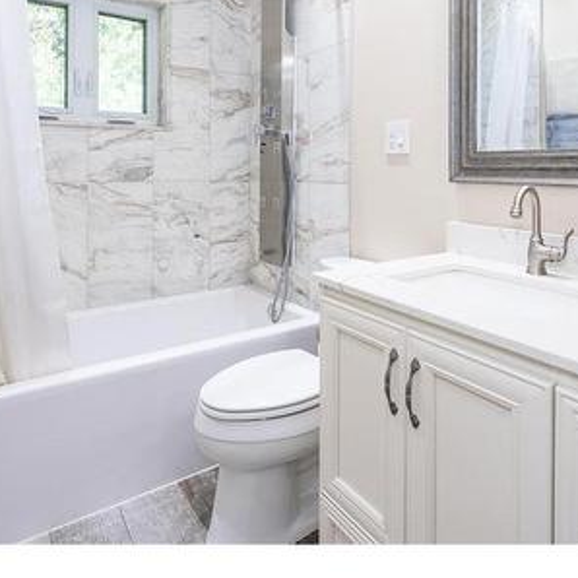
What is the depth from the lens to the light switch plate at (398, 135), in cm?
171.0
